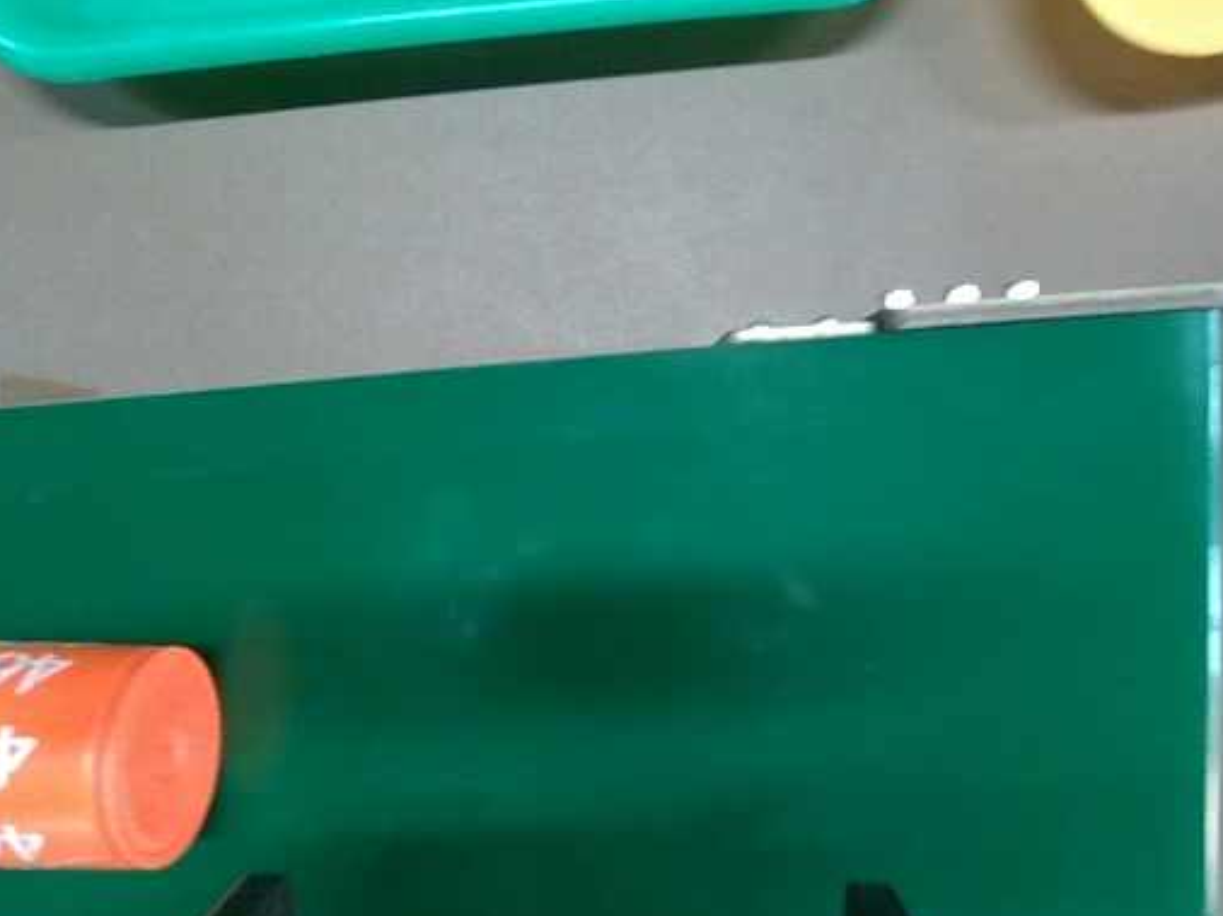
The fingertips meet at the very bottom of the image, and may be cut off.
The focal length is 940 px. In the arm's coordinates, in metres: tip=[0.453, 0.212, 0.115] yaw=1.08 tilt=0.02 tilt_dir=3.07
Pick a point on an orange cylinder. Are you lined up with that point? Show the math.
Orange cylinder: at (8, 752)
Where the gripper would land: (591, 803)
Offset right in the image ≈ -0.105 m
Offset up in the image ≈ 0.025 m
Image right, in the arm's axes = (cos(yaw), sin(yaw)) = (cos(1.08), sin(1.08)) = (0.471, 0.882)
Image up, in the arm's axes = (-sin(yaw), cos(yaw)) = (-0.882, 0.471)
Move = offset right × image right + offset up × image up = -0.105 × (0.471, 0.882) + 0.025 × (-0.882, 0.471) = (-0.072, -0.081) m
New position = tip + move = (0.453, 0.212) + (-0.072, -0.081) = (0.381, 0.131) m
Distance to move = √((-0.072)² + (-0.081)²) = 0.108 m
Lined up (within 0.02 m)? 0.108 ≥ 0.02, so no
